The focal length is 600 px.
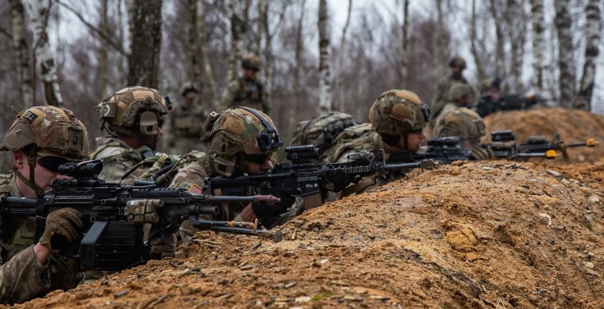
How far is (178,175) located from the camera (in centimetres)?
503

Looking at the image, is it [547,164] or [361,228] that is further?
[547,164]

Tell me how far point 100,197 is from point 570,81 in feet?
49.2

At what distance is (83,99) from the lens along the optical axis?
94.9 ft

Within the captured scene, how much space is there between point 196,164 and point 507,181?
9.56 ft

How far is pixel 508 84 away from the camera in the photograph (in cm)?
2215

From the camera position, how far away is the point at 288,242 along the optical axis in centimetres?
405

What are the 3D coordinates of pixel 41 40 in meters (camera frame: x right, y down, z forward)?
(-3.40, -1.49, 7.85)

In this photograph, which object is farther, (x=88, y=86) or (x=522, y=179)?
(x=88, y=86)

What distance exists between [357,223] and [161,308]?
182cm

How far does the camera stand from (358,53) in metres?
40.8

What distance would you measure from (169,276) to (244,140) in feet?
5.98

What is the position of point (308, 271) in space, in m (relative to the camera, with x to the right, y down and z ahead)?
(0.04, 0.65, 3.32)

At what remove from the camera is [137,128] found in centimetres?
638

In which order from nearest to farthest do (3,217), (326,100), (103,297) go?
(103,297) → (3,217) → (326,100)

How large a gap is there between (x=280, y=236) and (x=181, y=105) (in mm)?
11081

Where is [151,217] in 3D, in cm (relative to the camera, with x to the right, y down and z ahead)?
(-96, 40, 381)

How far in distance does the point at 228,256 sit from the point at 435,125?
606 cm

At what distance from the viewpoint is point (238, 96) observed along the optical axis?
477 inches

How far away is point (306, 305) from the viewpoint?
2.89 meters

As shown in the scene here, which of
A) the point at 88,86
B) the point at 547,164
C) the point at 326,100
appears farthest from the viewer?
the point at 88,86

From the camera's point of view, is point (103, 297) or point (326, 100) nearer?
point (103, 297)

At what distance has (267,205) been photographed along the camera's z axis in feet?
17.1
